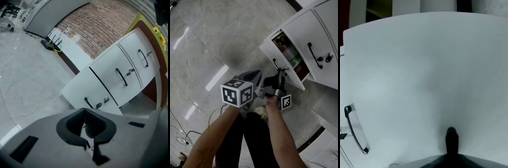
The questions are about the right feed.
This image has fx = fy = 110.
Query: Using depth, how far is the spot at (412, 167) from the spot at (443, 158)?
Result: It's about 3.1 centimetres.
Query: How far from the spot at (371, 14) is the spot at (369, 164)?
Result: About 78.1 centimetres, straight-line.
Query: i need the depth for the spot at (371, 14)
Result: It's roughly 64.6 centimetres from the lens.
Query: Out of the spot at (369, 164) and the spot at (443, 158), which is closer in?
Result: The closer one is the spot at (443, 158).
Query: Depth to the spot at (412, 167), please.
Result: 7.3 centimetres.
